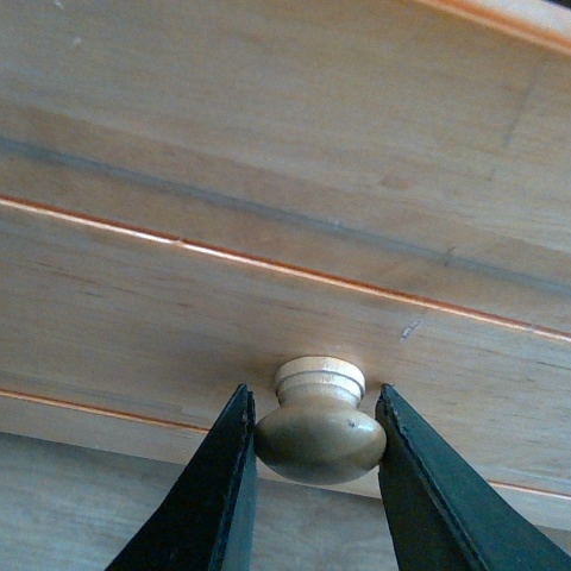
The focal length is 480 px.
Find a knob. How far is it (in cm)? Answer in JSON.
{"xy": [317, 439], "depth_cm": 8.1}
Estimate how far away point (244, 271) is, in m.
0.073
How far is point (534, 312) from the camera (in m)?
0.077
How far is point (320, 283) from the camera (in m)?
0.074
